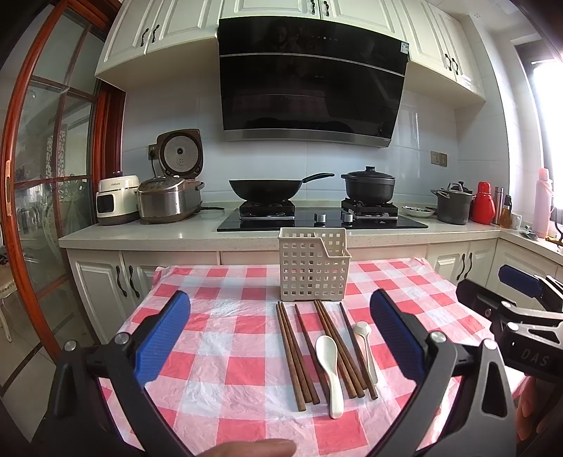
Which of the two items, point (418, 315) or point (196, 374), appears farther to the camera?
point (418, 315)

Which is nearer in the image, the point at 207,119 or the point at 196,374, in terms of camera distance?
the point at 196,374

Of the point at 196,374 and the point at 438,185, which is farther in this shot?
the point at 438,185

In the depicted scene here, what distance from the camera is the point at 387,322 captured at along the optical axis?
0.091 metres

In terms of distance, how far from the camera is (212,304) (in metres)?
0.444

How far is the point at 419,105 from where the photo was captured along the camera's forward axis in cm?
109.4

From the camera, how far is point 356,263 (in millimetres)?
661

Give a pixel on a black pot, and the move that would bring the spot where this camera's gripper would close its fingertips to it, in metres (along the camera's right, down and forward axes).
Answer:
(368,184), offset (0.365, -0.228, 0.702)

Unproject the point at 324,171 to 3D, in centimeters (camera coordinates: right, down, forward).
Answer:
(24.9, -34.1, 118.6)

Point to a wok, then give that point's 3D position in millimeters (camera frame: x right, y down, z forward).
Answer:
(266, 188), at (-54, -160, 794)

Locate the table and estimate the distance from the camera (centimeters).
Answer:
(225, 338), 34.2 centimeters

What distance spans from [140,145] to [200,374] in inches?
52.65

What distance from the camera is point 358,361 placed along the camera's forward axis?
277mm

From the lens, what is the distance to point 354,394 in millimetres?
213

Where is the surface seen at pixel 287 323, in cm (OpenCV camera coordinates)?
(1.3, 17.3, 38.4)

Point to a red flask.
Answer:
(483, 203)

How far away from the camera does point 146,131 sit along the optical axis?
3.445 feet

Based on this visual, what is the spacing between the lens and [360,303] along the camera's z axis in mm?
444

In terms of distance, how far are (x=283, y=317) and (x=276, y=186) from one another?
516 millimetres

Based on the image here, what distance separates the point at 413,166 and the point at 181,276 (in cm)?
144.7

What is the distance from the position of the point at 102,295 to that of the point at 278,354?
2.776 feet

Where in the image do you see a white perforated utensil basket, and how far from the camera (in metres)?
(314, 264), 0.435 metres
